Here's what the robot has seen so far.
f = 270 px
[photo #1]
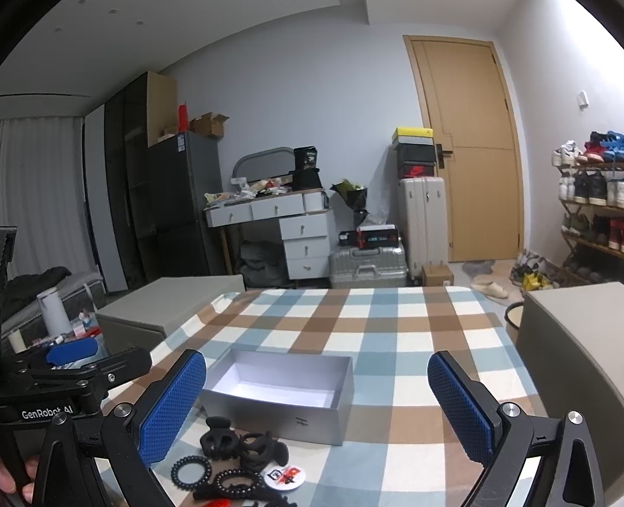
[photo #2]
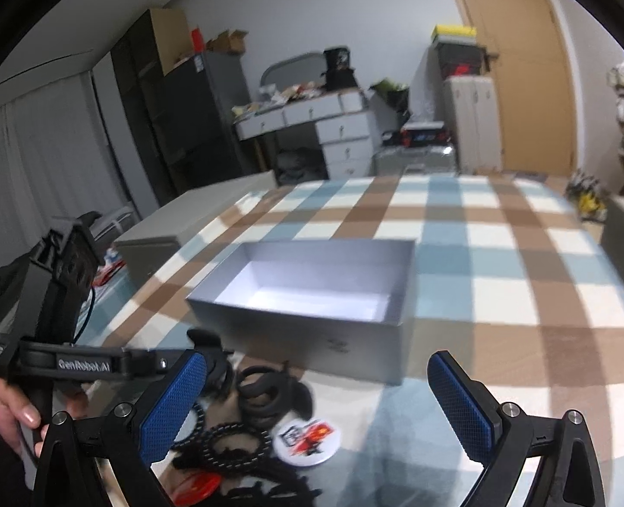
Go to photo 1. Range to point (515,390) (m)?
0.24 m.
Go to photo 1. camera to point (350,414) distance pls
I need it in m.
0.29 m.
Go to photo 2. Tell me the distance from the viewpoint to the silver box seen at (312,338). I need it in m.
0.16 m.
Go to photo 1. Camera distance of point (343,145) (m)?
2.08 m.
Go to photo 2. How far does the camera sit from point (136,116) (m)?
2.03 m.
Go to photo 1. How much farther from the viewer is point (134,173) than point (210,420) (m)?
1.86 m.
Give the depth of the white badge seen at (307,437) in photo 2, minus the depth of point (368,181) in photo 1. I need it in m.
-1.98 m.
